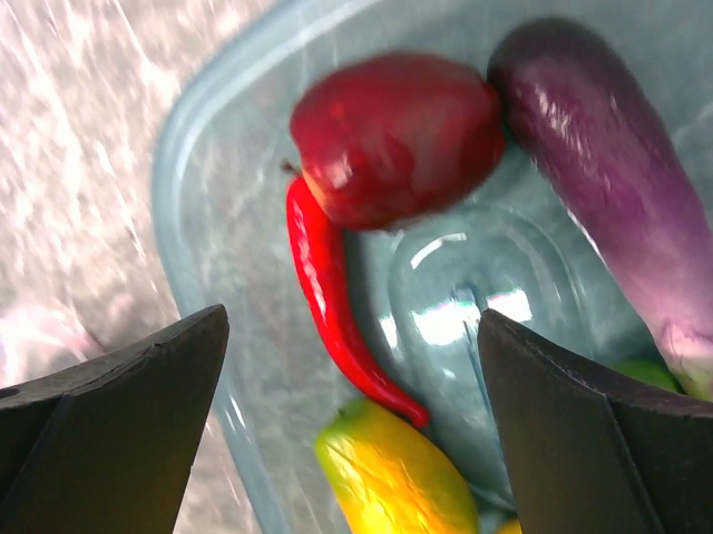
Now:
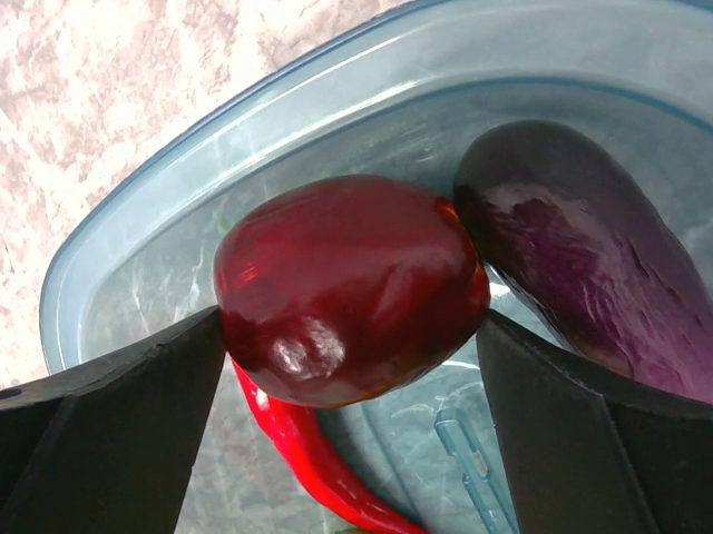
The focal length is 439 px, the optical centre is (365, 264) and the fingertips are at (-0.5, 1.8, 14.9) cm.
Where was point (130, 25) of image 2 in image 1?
out of view
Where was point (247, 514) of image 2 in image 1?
[265, 400]
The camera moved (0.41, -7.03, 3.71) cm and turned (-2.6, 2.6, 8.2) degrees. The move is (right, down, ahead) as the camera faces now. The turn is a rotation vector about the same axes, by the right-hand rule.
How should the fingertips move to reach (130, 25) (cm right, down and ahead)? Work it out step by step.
Match in image 1: out of view, so can't triangulate
Depth ≈ 19.2 cm
Right of the camera ≈ -10.4 cm
Down from the camera ≈ -10.7 cm
Offset = (right, down, depth) - fingertips = (-10.4, -10.7, 19.2) - (-0.5, 1.8, 14.9) = (-9.9, -12.5, 4.3) cm
Would the fingertips close on that exact spot? no
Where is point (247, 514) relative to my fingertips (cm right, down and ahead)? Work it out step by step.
Match in image 1: (265, 400)
Lens distortion: small
With the camera's turn undone = (265, 400) rotated by (2.6, -2.6, -8.2) degrees = (264, 394)
Disparity in y = 394 - 514 = -120 px
Pixels from centre = 394 - 264 = 130 px
Depth = (focal length × move down - pixels from centre × move ahead) / disparity = (439 × (-7.03) - 130 × 3.71) / (-120) = (-3086.17 - 482.3) / (-120) = -3568.47 / (-120) = 29.7 cm
Right of the camera ≈ -8.1 cm
Down from the camera ≈ 17.1 cm
Offset = (right, down, depth) - fingertips = (-8.1, 17.1, 29.7) - (-0.5, 1.8, 14.9) = (-7.6, 15.3, 14.8) cm
Would the fingertips close on that exact spot? no
